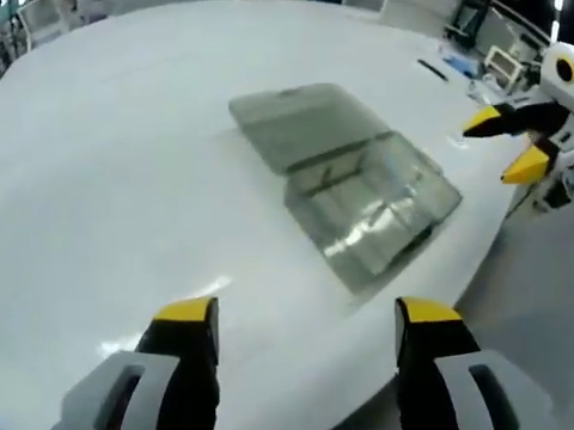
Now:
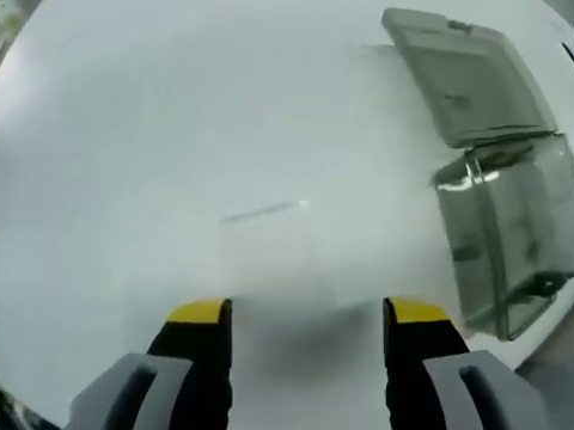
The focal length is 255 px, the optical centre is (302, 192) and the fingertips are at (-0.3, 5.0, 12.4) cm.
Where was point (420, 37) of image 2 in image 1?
[253, 114]
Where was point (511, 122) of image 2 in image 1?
[340, 143]
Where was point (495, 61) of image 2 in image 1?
[328, 105]
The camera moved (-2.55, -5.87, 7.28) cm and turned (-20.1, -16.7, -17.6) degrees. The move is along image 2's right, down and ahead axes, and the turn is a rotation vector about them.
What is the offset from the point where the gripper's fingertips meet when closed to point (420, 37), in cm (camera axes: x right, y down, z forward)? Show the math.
In image 1: (253, 114)
Lens distortion: too large to triangulate
Depth by eye ≈ 15.5 cm
Right of the camera ≈ 9.1 cm
Down from the camera ≈ -12.0 cm
From the fingertips = (right, down, depth) - fingertips = (9.1, -12.0, 15.5) - (-0.3, 5.0, 12.4) = (9.4, -17.0, 3.1) cm
If I closed now, would that point be between the fingertips? no
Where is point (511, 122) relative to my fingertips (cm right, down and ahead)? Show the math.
In image 1: (340, 143)
Lens distortion: too large to triangulate
Depth by eye ≈ 14.6 cm
Right of the camera ≈ 16.6 cm
Down from the camera ≈ -5.6 cm
From the fingertips = (right, down, depth) - fingertips = (16.6, -5.6, 14.6) - (-0.3, 5.0, 12.4) = (16.9, -10.6, 2.2) cm
If I closed now, would that point be between the fingertips? no
